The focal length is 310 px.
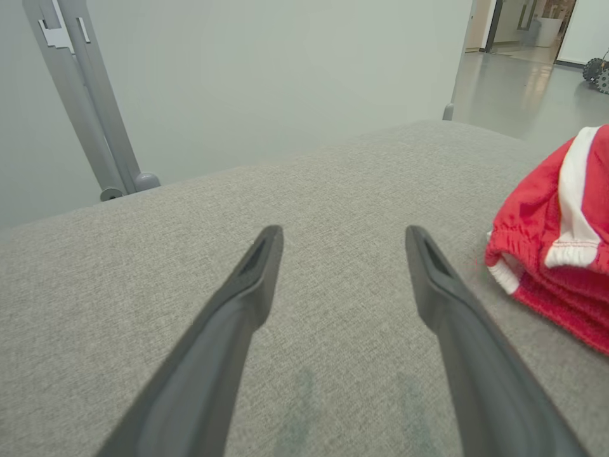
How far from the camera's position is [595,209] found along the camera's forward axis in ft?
0.544

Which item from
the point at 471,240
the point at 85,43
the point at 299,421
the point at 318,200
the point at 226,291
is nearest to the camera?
the point at 226,291

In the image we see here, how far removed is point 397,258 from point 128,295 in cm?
17.2

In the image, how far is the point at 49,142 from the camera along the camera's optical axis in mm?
499

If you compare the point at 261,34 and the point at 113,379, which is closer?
the point at 113,379

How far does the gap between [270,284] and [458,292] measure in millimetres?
50

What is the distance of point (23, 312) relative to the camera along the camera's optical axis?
0.189 metres

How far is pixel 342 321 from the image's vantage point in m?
0.174

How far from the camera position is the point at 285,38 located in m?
0.605

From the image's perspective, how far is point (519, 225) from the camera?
0.183 m

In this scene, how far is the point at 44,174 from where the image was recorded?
517mm

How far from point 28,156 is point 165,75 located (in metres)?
0.243

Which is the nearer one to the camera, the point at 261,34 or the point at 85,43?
the point at 85,43

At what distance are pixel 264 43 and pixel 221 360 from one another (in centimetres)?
65.3

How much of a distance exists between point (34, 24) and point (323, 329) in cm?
55.7

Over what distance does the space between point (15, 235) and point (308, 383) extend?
0.273m

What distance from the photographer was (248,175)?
1.111ft

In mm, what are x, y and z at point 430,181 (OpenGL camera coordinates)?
(130, 49, -305)

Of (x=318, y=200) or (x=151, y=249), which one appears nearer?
(x=151, y=249)

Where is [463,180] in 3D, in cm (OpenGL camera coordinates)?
(16.8, 5.1, -30.8)

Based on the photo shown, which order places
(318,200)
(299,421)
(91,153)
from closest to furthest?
(299,421) < (318,200) < (91,153)

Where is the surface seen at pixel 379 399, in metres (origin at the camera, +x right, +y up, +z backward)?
(0.035, -0.079, -0.142)

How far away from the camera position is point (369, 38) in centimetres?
69.9
